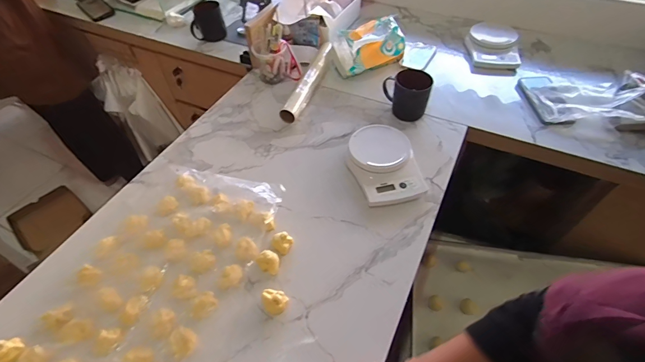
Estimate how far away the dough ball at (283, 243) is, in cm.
61.2
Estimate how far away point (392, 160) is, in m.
0.68
